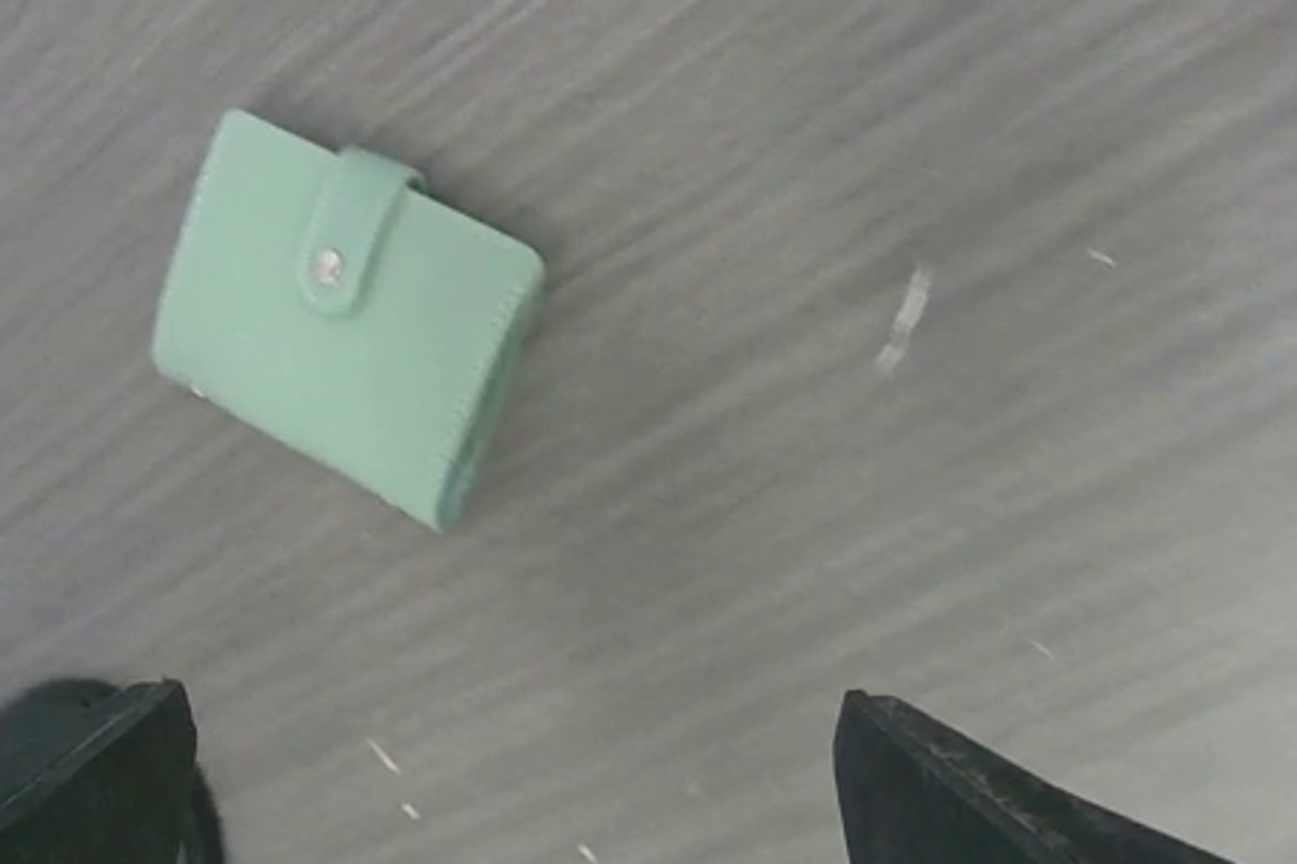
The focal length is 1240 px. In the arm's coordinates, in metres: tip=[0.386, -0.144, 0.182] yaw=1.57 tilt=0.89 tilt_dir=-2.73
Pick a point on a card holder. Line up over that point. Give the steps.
Card holder: at (346, 312)
Where the gripper would land: (819, 587)
Gap right in the picture ≈ -0.120 m
Gap up in the picture ≈ 0.069 m
Picture right, in the arm's axes = (cos(yaw), sin(yaw)) = (cos(1.57), sin(1.57)) = (0.001, 1.000)
Picture up, in the arm's axes = (-sin(yaw), cos(yaw)) = (-1.000, 0.001)
Move = gap right × picture right + gap up × picture up = -0.120 × (0.001, 1.000) + 0.069 × (-1.000, 0.001) = (-0.069, -0.120) m
Target = tip + move = (0.386, -0.144) + (-0.069, -0.120) = (0.317, -0.264) m
Length of the move = √((-0.069)² + (-0.120)²) = 0.138 m
Lined up before moving (within 0.02 m)? 0.138 ≥ 0.02, so no
